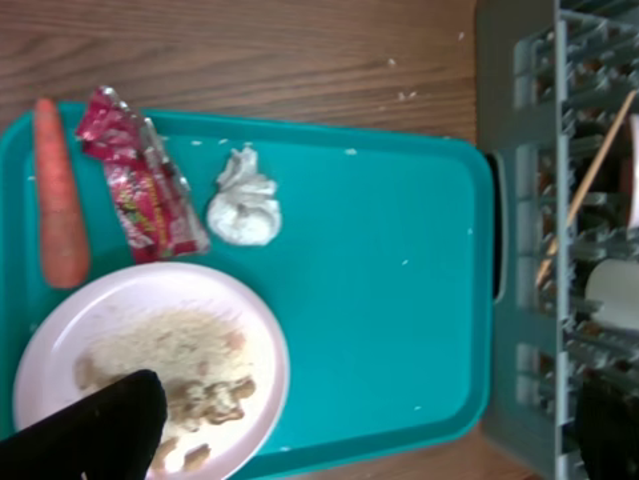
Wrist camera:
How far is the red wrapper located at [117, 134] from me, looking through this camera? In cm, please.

28.6 cm or so.

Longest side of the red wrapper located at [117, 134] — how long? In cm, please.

I'd say 12.2 cm.

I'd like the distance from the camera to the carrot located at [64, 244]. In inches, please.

The carrot located at [64, 244] sits about 11.4 in away.

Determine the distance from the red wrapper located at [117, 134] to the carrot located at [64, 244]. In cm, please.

Around 8.4 cm.

